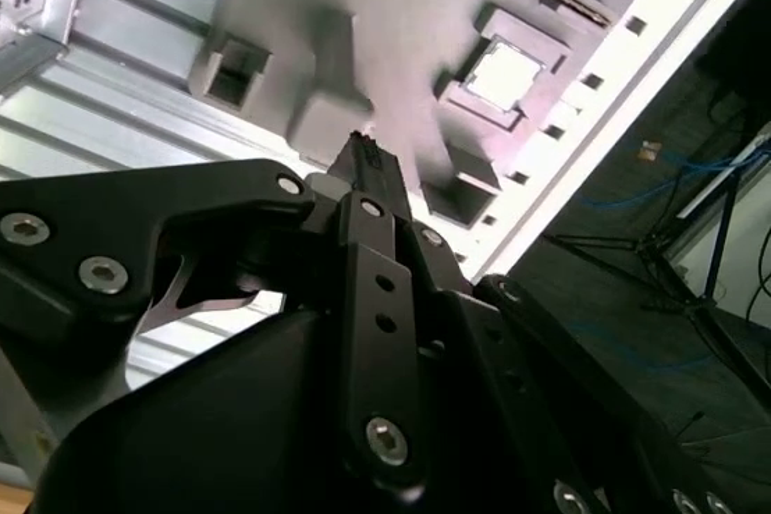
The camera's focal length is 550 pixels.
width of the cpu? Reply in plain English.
It measures about 0.036 meters.
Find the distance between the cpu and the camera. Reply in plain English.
Close to 0.333 meters.
